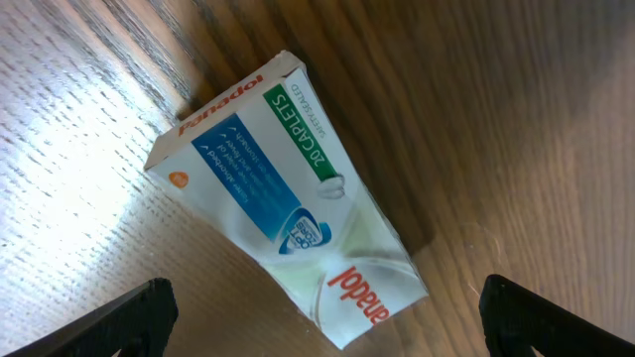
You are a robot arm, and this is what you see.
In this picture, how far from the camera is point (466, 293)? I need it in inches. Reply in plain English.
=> It's about 7.7 inches away.
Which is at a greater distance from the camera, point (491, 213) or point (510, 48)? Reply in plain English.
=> point (491, 213)
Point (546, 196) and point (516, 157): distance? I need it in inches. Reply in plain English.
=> About 1.5 inches.
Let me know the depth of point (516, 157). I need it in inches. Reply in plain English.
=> Approximately 5.9 inches.
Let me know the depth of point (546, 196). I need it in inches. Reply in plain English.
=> The camera is 6.6 inches from point (546, 196).
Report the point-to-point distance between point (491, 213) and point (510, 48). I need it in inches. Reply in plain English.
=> My estimate is 3.2 inches.
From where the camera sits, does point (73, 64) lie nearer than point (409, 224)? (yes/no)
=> yes
